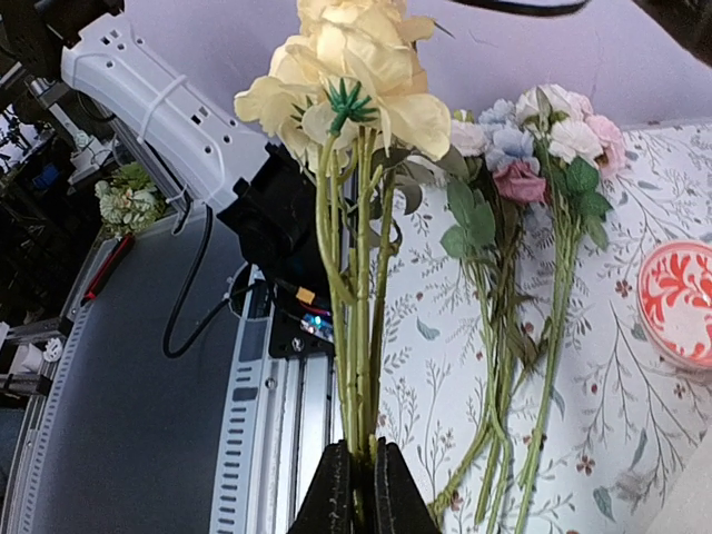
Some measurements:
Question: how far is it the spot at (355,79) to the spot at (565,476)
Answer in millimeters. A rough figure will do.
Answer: About 286 mm apart.

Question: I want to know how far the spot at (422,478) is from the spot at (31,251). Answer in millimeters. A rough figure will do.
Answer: Straight line: 3303 mm.

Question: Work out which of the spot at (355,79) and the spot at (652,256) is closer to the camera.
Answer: It looks like the spot at (355,79) is nearer.

